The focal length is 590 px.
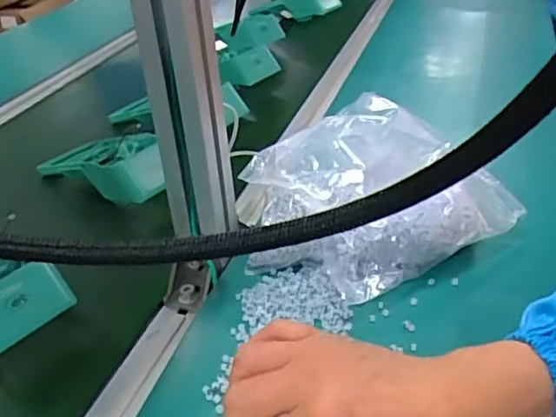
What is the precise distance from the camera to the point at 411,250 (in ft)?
1.60

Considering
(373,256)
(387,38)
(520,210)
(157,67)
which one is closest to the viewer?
(157,67)

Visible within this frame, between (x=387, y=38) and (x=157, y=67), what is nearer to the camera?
(x=157, y=67)

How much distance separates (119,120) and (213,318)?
43.8cm

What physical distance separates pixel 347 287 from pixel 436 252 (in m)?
0.09

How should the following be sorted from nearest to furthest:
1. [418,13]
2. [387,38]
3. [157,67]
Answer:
[157,67] → [387,38] → [418,13]

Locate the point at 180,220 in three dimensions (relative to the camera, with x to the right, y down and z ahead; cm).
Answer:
(-7.9, 0.9, 48.2)

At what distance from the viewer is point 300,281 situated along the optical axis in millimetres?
488

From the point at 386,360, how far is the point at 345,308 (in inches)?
5.64

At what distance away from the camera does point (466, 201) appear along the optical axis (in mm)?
515

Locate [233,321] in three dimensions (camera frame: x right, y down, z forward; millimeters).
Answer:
(-34, 87, 456)

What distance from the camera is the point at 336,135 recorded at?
21.49 inches

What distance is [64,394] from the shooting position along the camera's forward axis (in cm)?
43.9

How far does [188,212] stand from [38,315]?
0.450ft

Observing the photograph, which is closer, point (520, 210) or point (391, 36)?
point (520, 210)

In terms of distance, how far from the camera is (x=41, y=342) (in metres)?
0.46

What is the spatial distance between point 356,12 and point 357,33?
22.0cm

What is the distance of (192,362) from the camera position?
0.42 m

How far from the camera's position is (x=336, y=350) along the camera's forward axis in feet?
1.04

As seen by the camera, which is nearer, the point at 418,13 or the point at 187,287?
the point at 187,287

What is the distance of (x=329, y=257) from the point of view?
48.7 centimetres

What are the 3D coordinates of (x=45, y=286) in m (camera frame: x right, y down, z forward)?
(-0.179, 0.060, 0.459)

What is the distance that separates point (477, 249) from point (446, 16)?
78.9cm
